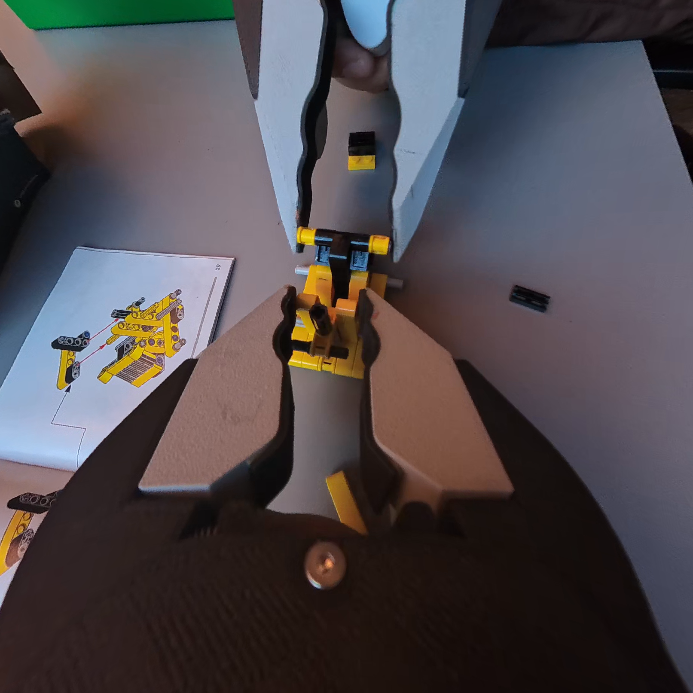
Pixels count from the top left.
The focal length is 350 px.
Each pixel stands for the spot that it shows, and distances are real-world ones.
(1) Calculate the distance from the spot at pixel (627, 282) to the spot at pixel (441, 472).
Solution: About 16.7 cm
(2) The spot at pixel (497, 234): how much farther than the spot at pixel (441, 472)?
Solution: About 11.6 cm
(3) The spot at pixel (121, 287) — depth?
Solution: About 18.8 cm
